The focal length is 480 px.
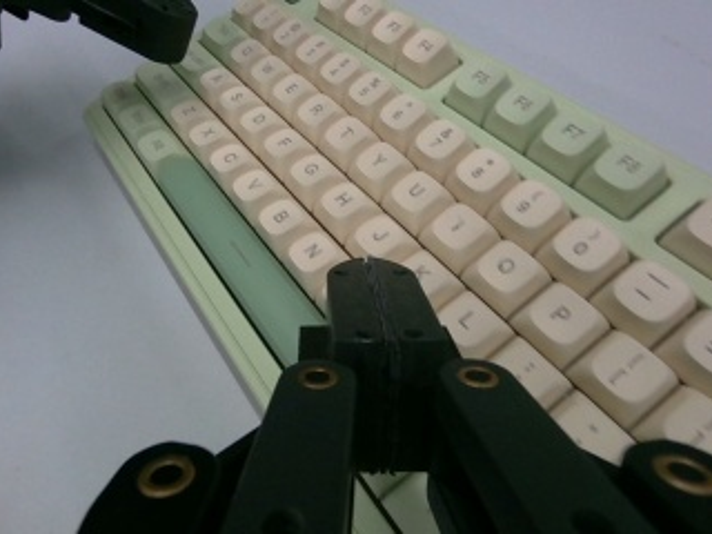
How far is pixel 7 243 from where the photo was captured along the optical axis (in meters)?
0.211

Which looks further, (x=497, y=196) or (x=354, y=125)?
(x=354, y=125)

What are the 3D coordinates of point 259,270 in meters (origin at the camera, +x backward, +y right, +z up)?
(-0.151, -0.031, -0.001)

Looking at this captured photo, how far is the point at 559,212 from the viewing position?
0.139 metres

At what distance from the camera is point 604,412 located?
0.391 ft

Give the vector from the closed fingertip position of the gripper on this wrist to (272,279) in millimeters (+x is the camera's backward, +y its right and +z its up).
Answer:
(-36, -27, 5)

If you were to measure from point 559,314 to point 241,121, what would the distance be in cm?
13.5

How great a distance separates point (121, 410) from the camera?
16.1 centimetres

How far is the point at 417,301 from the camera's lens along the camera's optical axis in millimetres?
90

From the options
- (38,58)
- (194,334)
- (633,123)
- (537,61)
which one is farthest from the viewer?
(38,58)

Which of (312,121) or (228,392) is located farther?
(312,121)

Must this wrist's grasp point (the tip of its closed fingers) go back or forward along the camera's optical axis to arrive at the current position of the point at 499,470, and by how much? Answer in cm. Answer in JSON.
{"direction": "back", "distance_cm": 6.1}

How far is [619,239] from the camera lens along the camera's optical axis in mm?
132

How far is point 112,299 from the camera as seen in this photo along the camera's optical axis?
18.7 cm

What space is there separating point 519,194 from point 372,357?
8.9 centimetres

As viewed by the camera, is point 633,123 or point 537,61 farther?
point 537,61

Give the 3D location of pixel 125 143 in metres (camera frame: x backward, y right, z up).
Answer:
(-0.203, -0.100, 0.054)

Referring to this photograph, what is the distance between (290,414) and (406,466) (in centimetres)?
2.7

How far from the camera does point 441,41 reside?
18.2cm

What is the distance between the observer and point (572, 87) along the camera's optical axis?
0.215 metres

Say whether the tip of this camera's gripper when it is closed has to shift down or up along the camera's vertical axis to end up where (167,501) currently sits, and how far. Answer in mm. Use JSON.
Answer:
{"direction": "down", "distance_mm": 17}

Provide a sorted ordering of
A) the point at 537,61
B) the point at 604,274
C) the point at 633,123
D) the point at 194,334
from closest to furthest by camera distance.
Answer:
the point at 604,274 → the point at 194,334 → the point at 633,123 → the point at 537,61

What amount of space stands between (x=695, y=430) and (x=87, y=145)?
27.0cm

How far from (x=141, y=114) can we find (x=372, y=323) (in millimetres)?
173

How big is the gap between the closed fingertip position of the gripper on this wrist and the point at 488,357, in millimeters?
38

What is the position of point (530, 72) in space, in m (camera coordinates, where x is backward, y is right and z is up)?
(-0.224, 0.079, 0.088)

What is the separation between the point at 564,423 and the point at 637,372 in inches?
0.85
